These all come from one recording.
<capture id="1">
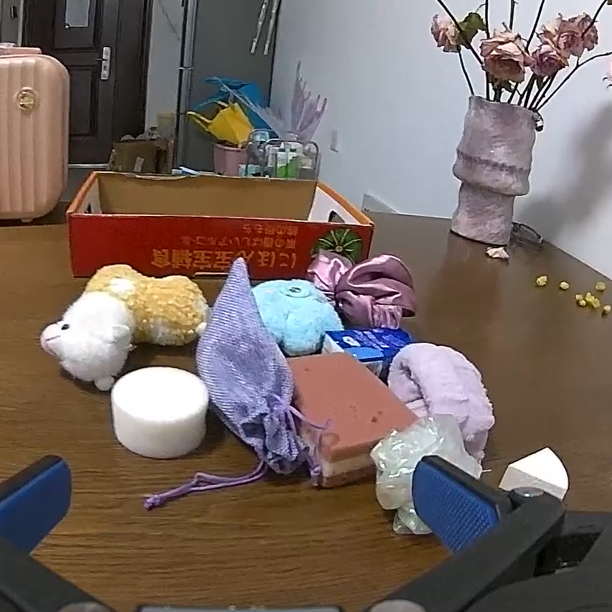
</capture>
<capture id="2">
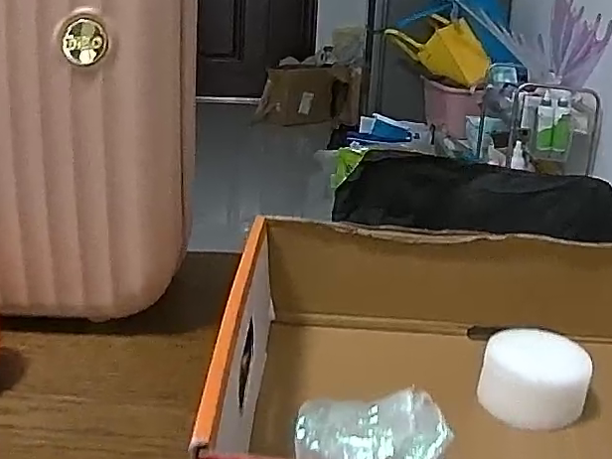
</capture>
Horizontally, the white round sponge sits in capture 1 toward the left.
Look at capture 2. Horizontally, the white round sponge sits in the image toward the right.
